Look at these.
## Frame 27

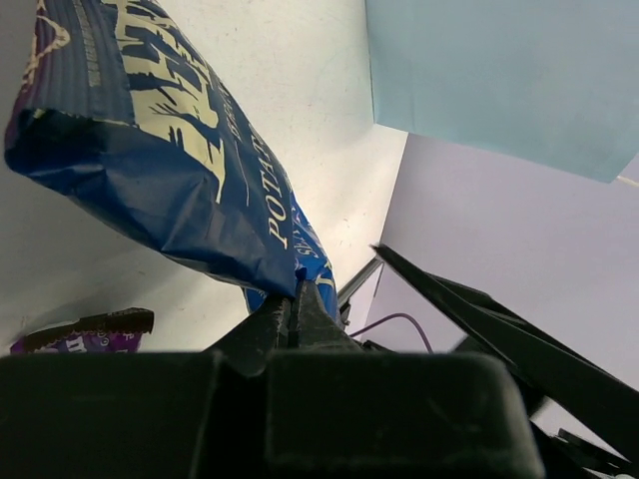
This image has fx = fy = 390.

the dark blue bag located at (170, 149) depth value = 83 millimetres
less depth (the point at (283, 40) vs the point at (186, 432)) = the point at (186, 432)
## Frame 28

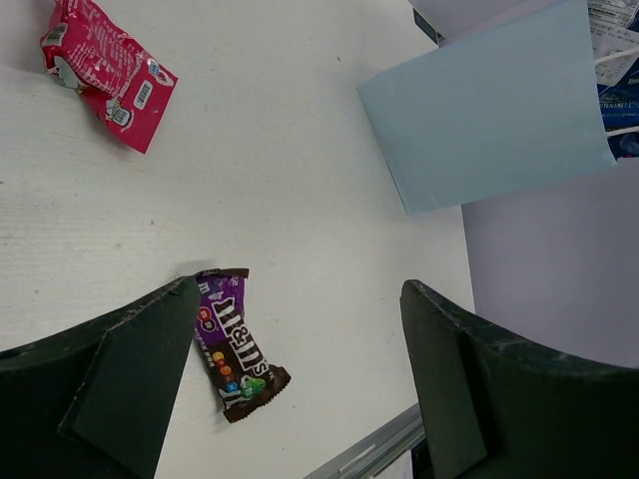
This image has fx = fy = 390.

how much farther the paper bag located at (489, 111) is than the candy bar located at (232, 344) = 174 millimetres
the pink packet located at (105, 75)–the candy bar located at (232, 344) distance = 209 millimetres
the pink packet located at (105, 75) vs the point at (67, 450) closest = the point at (67, 450)
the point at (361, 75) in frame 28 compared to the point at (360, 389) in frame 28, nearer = the point at (360, 389) in frame 28
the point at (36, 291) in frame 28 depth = 234 millimetres
